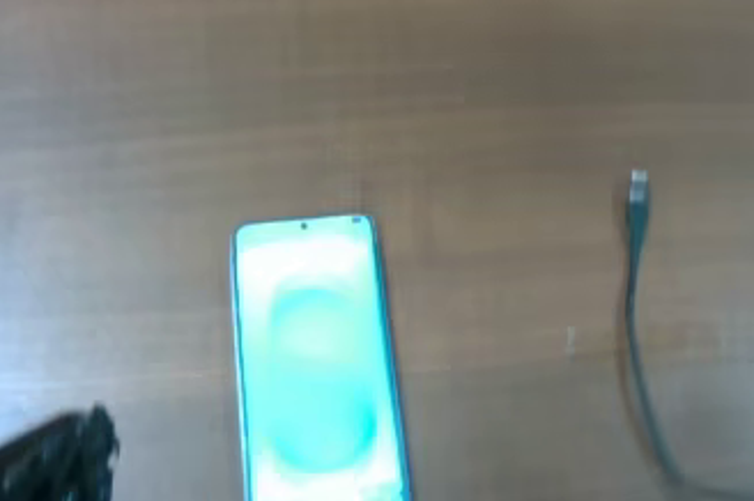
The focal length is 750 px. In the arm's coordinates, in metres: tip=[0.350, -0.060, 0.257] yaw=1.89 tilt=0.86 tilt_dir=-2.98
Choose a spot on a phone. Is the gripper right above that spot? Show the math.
Phone: at (313, 345)
Spot straight below the gripper: (353, 484)
Gap right in the picture ≈ -0.022 m
Gap up in the picture ≈ 0.061 m
Picture right, in the arm's axes = (cos(yaw), sin(yaw)) = (cos(1.89), sin(1.89)) = (-0.314, 0.949)
Picture up, in the arm's axes = (-sin(yaw), cos(yaw)) = (-0.949, -0.314)
Move = gap right × picture right + gap up × picture up = -0.022 × (-0.314, 0.949) + 0.061 × (-0.949, -0.314) = (-0.051, -0.040) m
Goal = tip + move = (0.350, -0.060) + (-0.051, -0.040) = (0.299, -0.100) m
Length of the move = √((-0.051)² + (-0.040)²) = 0.065 m
Lined up (within 0.02 m)? 0.065 ≥ 0.02, so no
